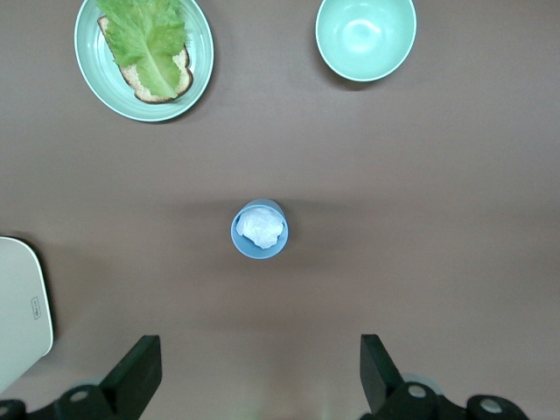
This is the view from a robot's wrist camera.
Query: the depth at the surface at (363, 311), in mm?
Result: Close to 614 millimeters.
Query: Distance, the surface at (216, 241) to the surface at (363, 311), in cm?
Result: Roughly 29.2 centimeters in a straight line.
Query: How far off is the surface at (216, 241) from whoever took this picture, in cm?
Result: Looks like 58.1 centimeters.
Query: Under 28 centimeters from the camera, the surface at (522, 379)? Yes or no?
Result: No.
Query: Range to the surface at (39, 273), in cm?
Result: That's 58.2 centimeters.
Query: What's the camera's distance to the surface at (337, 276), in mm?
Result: 598 millimeters or so.
